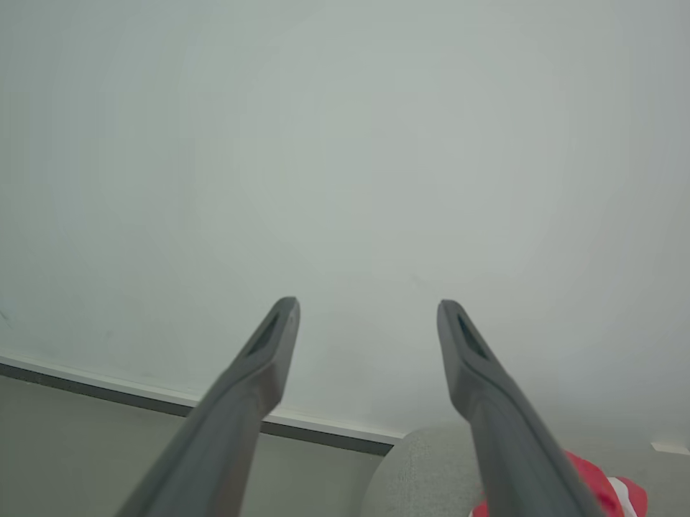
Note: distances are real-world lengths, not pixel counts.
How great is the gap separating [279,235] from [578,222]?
493 mm

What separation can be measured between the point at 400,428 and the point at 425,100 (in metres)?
0.637

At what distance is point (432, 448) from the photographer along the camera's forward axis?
16.04 inches

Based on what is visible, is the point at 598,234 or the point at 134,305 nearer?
the point at 598,234

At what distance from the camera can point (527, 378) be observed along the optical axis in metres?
0.636

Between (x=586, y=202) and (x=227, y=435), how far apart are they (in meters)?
0.610

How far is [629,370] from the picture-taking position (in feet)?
1.938

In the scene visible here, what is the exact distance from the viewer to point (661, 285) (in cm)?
53.1

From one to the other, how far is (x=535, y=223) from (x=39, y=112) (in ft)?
2.802

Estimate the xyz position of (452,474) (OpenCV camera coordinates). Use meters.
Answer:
(0.119, 0.241, 0.364)

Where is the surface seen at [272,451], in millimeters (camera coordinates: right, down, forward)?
(-163, 428, 758)

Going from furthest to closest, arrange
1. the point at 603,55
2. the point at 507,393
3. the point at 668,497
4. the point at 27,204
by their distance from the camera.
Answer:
1. the point at 27,204
2. the point at 603,55
3. the point at 668,497
4. the point at 507,393

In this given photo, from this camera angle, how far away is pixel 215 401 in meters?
0.073

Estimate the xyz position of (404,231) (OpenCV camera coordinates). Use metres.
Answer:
(0.099, -0.045, 0.589)

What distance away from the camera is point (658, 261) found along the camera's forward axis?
0.521 meters

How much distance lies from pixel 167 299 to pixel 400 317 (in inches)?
18.33

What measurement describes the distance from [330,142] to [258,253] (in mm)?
234

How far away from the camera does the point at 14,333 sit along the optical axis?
0.833m

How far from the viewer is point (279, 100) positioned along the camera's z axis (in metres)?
0.560

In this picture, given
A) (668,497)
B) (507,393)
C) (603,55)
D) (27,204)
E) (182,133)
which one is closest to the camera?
(507,393)

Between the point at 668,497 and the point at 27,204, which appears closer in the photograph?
the point at 668,497

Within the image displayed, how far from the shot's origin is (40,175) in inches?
26.70

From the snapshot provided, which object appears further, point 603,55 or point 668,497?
point 603,55
